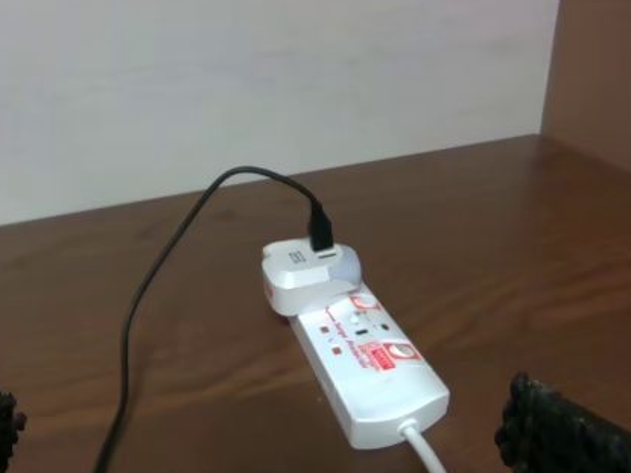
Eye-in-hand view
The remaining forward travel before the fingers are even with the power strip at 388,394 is 0.15m.
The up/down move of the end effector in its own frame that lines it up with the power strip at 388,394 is 0.12m down.
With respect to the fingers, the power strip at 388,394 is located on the right.
